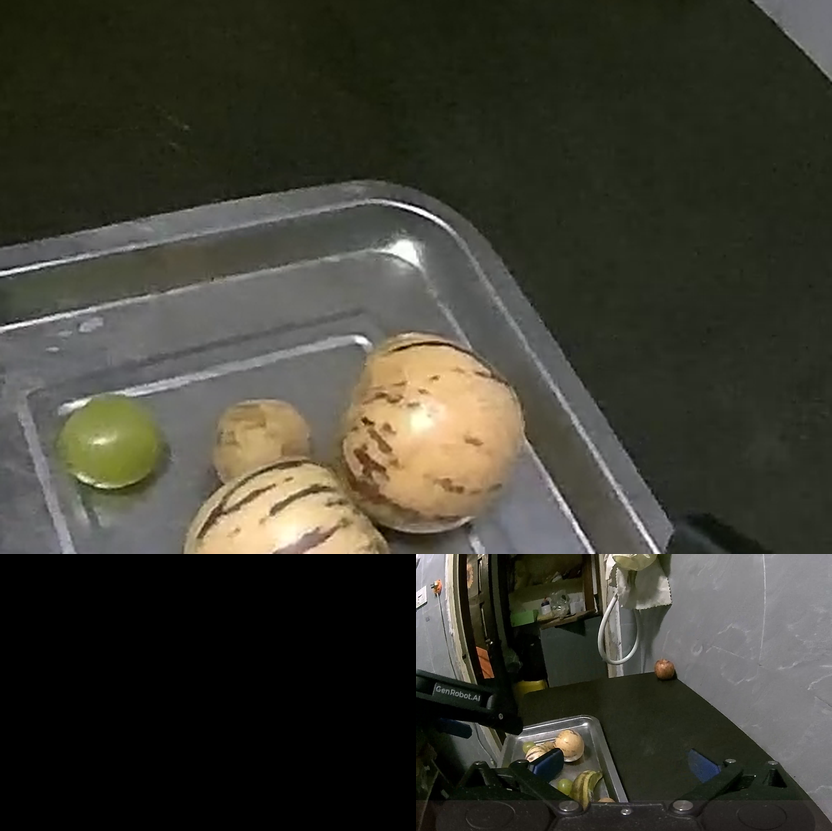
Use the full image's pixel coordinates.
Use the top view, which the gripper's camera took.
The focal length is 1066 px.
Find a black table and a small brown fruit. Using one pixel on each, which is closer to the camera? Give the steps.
Black table: at (320, 79), depth: about 42.6 cm
Small brown fruit: at (259, 440), depth: about 28.0 cm
Comparison: 28.0 < 42.6
Answer: small brown fruit
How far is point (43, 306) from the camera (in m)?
0.321
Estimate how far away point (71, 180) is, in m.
0.364
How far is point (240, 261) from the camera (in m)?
0.347
